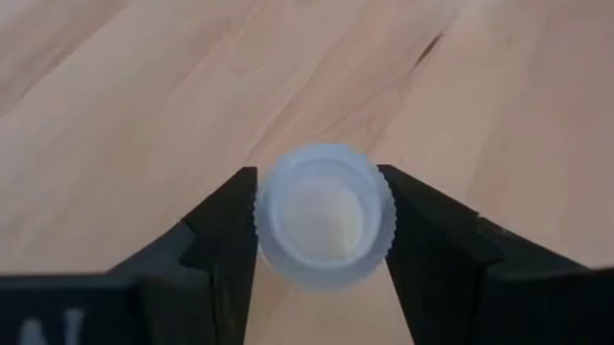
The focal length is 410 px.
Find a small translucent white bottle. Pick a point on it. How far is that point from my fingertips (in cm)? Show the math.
Where the fingertips would meet: pixel (325, 185), depth ~ 10.9 cm
Small translucent white bottle: pixel (324, 201), depth ~ 9.4 cm
Ahead = object depth - fingertip depth = 9.4 - 10.9 = -1.5 cm
Right of the fingertips ~ -0.2 cm
Down from the fingertips ~ 0.1 cm
Distance = sqrt(ahead**2 + right**2 + down**2) = sqrt((-1.5)**2 + (-0.2)**2 + 0.1**2) = 1.5 cm
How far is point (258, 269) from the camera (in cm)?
16.7
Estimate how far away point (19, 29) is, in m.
0.189
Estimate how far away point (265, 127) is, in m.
0.190
